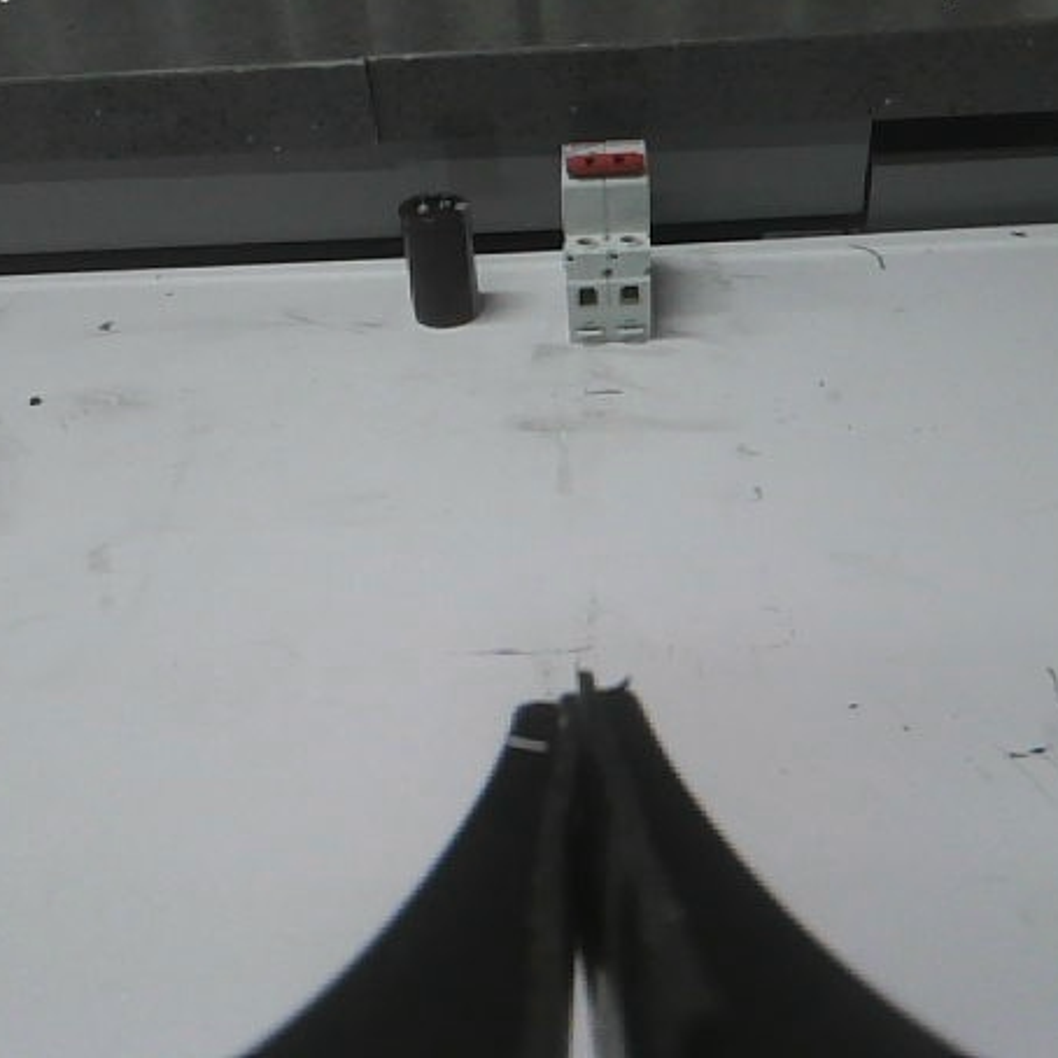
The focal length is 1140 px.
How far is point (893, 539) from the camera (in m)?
0.375
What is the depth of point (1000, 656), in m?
0.329
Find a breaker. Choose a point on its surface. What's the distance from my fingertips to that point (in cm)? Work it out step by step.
Where the fingertips would meet: at (590, 786), depth ~ 11.7 cm
Breaker: at (607, 178), depth ~ 46.8 cm
Forward = object depth - fingertip depth = 46.8 - 11.7 = 35.1 cm
Right of the fingertips ~ 1.6 cm
Down from the fingertips ~ -15.2 cm
Total distance = sqrt(forward**2 + right**2 + down**2) = sqrt(35.1**2 + 1.6**2 + (-15.2)**2) = 38.3 cm
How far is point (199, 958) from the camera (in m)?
0.268
